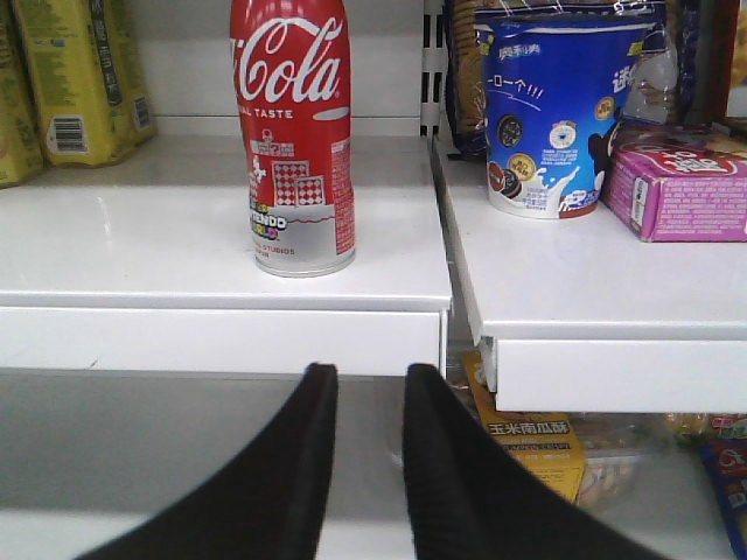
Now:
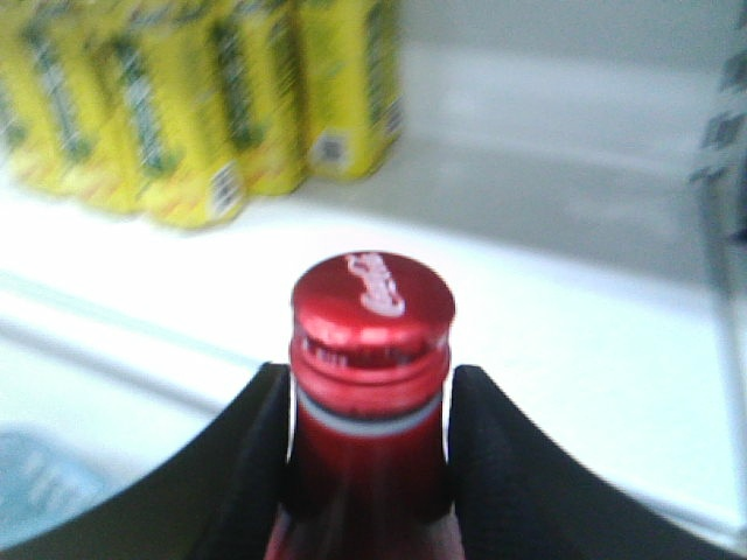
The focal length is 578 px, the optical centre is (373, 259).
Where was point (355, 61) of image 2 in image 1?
[75, 36]
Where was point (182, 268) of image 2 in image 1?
out of view
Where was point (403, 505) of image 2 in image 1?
moved
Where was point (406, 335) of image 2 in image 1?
out of view
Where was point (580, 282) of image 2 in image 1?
hidden
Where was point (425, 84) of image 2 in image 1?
[168, 85]
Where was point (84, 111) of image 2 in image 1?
out of view
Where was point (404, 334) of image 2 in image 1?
out of view
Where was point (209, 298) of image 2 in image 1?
out of view
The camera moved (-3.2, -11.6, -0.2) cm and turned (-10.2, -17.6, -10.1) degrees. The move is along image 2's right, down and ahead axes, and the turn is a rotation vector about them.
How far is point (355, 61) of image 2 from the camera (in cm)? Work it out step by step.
Match in image 1: (75, 36)
Lens distortion: small
Corrected for the turn = (75, 36) rotated by (10.2, 17.6, 10.1) degrees = (308, -99)
Parallax in y = -99 - 61 = -160 px
Pixels from centre = -99 - 259 = -358 px
Depth = (focal length * move down - pixels from centre * move ahead) / parallax = (578 * (-11.6) - (-358) * (-0.2)) / (-160) = (-6704.8 - 71.6) / (-160) = -6776.4 / (-160) = 42.4 cm
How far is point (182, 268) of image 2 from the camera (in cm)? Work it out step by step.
Match in image 1: out of view, so can't triangulate
Depth ≈ 37.3 cm
